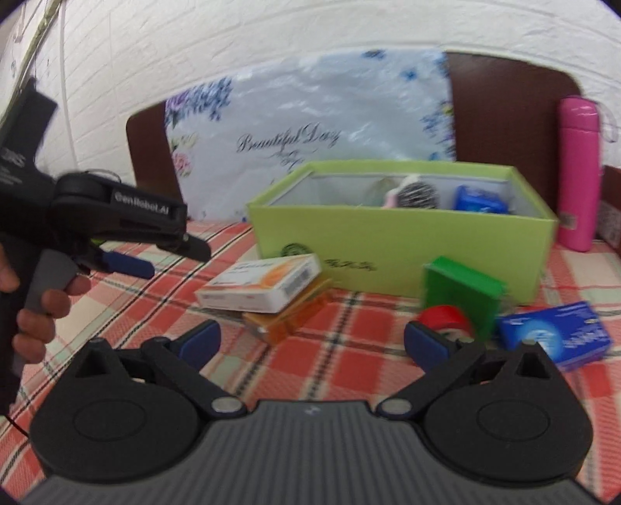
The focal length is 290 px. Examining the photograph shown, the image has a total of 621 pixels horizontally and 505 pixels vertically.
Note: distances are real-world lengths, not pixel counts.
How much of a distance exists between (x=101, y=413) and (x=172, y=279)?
0.33m

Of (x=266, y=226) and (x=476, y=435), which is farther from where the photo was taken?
(x=266, y=226)

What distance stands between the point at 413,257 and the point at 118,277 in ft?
1.32

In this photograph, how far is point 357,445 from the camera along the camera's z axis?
0.04 metres

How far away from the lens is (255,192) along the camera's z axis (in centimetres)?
47.8

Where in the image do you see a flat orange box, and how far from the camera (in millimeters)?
[289, 317], 232 millimeters

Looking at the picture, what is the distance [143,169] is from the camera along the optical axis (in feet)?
1.83

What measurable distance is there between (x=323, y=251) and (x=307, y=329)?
0.07 m

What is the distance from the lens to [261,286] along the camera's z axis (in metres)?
0.22

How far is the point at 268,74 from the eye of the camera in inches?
14.65

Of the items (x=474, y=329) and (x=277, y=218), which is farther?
(x=277, y=218)

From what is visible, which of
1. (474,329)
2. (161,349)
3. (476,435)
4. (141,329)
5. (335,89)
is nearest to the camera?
(476,435)

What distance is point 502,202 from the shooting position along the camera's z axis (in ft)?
0.91

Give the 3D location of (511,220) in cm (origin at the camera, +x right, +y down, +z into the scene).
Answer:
(15.2, -2.4, 18.1)

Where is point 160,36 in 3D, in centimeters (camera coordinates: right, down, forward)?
(-30.9, -44.1, 40.6)

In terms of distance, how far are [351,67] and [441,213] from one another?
0.845 ft

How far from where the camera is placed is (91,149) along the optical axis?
627 mm

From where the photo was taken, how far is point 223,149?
457mm
